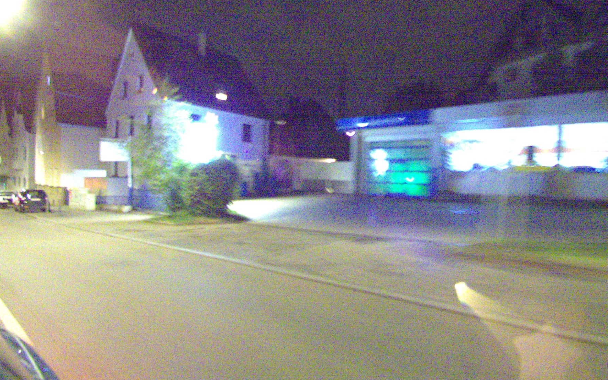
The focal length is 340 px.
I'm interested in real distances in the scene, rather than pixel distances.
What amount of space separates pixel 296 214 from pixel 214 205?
11.0ft

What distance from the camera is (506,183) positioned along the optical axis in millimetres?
15647

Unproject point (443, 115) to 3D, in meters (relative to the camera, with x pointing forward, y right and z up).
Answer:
(16.33, 6.65, 3.43)

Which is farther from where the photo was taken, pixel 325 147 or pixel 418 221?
pixel 325 147

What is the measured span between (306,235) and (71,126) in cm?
2870

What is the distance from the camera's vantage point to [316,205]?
16254mm

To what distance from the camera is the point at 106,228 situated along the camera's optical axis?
12.8 meters

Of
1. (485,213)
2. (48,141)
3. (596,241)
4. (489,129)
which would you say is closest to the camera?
(596,241)

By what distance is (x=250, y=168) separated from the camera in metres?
19.4

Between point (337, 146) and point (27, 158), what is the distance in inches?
1395

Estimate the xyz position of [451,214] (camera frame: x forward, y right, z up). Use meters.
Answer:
(12.09, 5.17, -0.85)

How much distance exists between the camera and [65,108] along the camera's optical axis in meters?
29.6

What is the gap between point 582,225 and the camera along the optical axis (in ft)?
31.0

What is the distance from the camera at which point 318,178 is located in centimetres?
2269

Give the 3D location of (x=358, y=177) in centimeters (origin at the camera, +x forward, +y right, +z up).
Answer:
(2074, 330, 75)

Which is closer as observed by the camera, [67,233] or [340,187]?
[67,233]

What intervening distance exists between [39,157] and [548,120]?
137 feet

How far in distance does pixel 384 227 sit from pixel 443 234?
1.99 meters

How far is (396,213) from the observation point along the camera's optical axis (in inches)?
523

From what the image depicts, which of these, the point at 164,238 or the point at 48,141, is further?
the point at 48,141

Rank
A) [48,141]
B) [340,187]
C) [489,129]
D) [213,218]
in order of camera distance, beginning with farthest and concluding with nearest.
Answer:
[48,141], [340,187], [489,129], [213,218]

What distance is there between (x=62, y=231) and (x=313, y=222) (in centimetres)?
928

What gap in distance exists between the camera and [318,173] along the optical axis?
22673 mm
